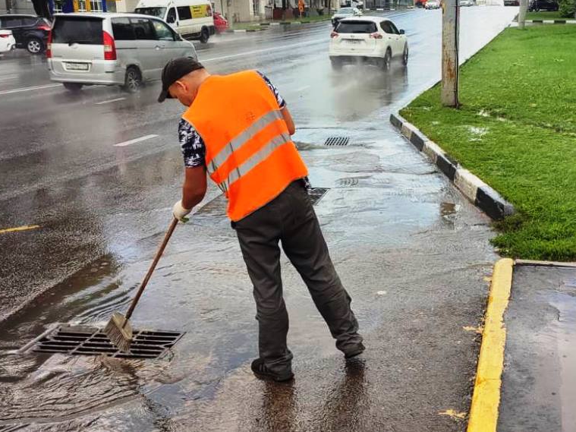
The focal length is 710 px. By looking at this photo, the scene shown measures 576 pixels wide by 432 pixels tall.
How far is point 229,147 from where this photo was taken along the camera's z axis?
133 inches

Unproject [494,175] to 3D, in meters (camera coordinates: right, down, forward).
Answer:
(2.09, -0.42, 7.28)

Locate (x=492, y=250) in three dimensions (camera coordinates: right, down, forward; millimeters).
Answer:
(1568, 262, 5510)

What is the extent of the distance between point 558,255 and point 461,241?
82 cm

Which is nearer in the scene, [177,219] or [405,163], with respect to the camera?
[177,219]

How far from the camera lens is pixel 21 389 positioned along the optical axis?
3.65 meters

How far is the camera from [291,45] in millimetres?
31075

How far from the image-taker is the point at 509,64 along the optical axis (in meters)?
19.3

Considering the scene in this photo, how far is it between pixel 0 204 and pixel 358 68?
620 inches

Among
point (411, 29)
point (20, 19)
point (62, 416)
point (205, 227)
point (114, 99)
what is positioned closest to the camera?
point (62, 416)

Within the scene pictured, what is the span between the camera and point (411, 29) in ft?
138

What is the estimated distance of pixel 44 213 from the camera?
6861 mm

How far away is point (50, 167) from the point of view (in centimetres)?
891

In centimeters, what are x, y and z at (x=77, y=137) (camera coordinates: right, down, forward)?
(-328, -123, 1104)

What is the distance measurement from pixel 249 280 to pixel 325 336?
3.62ft

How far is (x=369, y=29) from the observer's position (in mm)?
20718

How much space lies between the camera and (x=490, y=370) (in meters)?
3.57

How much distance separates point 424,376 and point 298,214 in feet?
3.42

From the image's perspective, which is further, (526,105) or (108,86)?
(108,86)

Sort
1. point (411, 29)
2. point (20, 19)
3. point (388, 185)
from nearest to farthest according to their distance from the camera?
1. point (388, 185)
2. point (20, 19)
3. point (411, 29)

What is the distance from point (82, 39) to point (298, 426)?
14.4 meters

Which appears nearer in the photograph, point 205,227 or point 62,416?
point 62,416

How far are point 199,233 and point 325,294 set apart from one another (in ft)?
9.02
